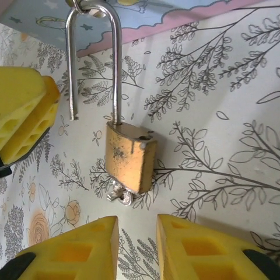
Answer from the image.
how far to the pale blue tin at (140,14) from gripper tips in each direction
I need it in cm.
right by 0.1 cm; up by 8.0 cm; forward by 5.5 cm
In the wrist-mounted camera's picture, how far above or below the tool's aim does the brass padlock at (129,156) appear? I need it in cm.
up by 2.2 cm
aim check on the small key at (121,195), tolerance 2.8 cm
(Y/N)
Y
